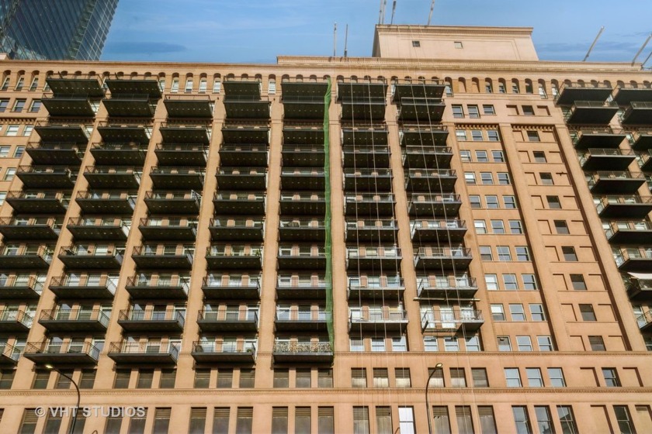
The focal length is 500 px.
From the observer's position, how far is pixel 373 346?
1617 inches

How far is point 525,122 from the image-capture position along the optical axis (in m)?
54.3

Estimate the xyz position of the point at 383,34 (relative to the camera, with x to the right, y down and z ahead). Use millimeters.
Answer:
(7134, -22550, 61812)

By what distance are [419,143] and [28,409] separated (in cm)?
4142

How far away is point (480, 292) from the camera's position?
42875 mm

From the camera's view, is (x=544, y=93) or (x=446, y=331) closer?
(x=446, y=331)

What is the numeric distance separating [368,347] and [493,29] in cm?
4404

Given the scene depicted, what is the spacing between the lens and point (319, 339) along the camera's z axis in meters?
41.1

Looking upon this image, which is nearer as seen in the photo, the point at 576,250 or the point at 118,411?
the point at 118,411

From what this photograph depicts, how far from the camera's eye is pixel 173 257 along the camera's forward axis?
1687 inches

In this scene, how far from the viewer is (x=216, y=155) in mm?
51062

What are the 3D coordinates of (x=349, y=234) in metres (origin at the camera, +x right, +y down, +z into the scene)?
(2.15, 1.59, 45.53)

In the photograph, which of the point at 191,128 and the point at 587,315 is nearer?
the point at 587,315

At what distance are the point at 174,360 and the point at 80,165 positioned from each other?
23911mm

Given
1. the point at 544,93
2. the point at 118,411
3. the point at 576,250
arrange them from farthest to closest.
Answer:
1. the point at 544,93
2. the point at 576,250
3. the point at 118,411

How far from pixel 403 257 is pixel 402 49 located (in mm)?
29408

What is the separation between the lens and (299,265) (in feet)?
144

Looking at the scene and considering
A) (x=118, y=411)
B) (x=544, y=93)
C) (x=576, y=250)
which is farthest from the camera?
(x=544, y=93)

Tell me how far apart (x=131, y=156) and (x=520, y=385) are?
40787mm

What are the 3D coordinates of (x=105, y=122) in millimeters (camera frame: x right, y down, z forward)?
(-23344, -10087, 53156)

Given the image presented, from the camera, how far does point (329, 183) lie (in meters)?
48.5

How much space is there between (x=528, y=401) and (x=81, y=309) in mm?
36572

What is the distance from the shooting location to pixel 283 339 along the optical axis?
40.9 m
